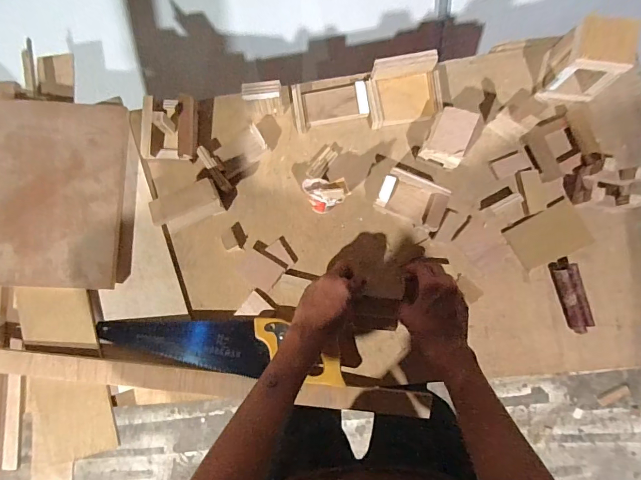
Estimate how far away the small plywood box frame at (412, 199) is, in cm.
59.2
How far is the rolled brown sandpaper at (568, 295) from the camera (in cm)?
57.3
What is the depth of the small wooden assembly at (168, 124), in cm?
64.7
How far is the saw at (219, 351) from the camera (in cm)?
61.9
